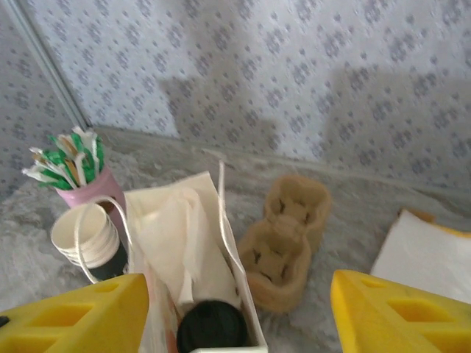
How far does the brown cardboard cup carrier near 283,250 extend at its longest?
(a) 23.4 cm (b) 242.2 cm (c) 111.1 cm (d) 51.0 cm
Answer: a
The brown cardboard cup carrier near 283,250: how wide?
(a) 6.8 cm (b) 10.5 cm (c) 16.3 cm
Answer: b
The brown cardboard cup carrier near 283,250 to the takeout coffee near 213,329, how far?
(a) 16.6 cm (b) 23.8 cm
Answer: a
